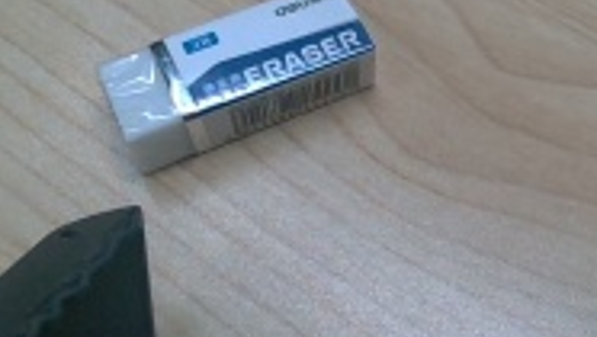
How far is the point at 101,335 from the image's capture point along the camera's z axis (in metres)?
0.08

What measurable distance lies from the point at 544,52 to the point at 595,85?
0.037 feet

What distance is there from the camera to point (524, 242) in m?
0.11

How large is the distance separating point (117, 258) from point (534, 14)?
0.09 meters

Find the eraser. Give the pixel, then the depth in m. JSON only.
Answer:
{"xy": [235, 72], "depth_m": 0.118}

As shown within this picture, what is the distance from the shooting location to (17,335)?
6.4 centimetres

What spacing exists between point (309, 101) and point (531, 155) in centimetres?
3.9

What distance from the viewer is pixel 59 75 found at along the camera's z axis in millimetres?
134

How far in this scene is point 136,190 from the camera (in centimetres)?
12.0

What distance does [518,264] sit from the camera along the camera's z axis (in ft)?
0.35

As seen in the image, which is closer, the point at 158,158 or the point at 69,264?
the point at 69,264

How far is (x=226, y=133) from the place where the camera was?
0.12 metres

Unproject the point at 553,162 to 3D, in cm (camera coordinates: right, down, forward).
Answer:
(4.3, -0.1, 11.5)

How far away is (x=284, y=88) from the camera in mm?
118

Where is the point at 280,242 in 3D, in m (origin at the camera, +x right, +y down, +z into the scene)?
(-0.003, 0.012, 0.112)

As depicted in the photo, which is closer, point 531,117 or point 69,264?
point 69,264

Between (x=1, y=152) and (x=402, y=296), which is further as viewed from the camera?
(x=1, y=152)
